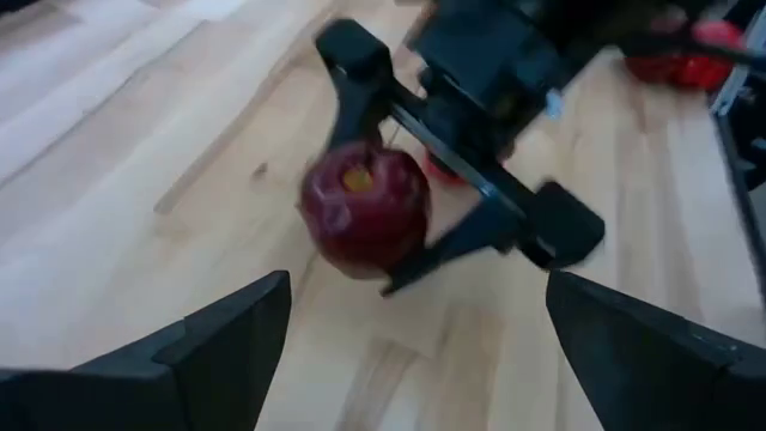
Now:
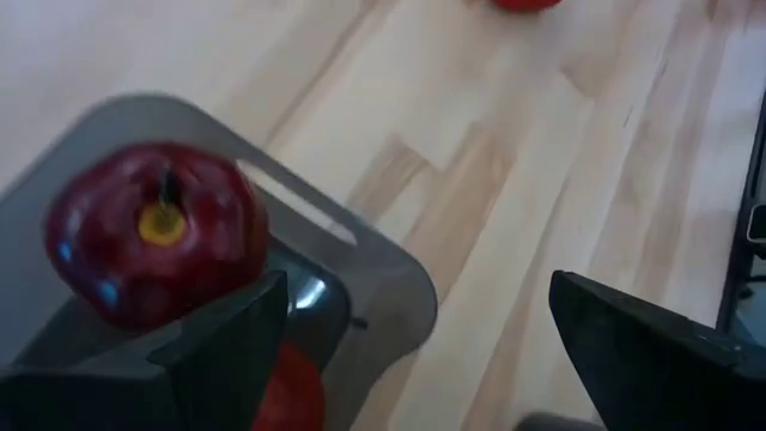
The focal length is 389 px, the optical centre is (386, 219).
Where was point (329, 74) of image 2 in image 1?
[305, 295]
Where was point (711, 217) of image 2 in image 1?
[737, 321]
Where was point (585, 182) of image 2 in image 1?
hidden
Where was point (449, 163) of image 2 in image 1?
[437, 348]
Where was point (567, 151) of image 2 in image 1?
hidden
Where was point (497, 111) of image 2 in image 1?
[472, 281]
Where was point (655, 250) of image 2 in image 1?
hidden
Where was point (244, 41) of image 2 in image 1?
[226, 287]
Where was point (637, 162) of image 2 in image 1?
[630, 286]
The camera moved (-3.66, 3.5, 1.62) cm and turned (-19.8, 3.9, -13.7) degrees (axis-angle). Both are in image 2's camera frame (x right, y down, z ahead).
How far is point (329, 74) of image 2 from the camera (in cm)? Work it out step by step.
In image 1: (305, 295)
Lens distortion: small
Without the rotation = (305, 295) rotated by (19.8, -3.9, 13.7) degrees = (277, 135)
Parallax in y = 135 - 74 = 61 px
Pixels from centre = 135 - 219 = -84 px
Depth = (focal length × move down - pixels from centre × move ahead) / parallax = (389 × 3.5 - (-84) × 1.62) / 61 = (1361.5 - (-136.08)) / 61 = 1497.58 / 61 = 24.6 cm
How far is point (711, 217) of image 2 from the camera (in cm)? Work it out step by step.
In image 1: (737, 321)
Lens distortion: small
Without the rotation = (737, 321) rotated by (19.8, -3.9, 13.7) degrees = (659, 252)
Parallax in x = 659 - 711 = -52 px
Pixels from centre = 659 - 386 = 273 px
Depth = (focal length × move right - pixels from centre × move ahead) / parallax = (389 × (-3.66) - 273 × 1.62) / (-52) = (-1423.74 - 442.26) / (-52) = -1866 / (-52) = 35.9 cm
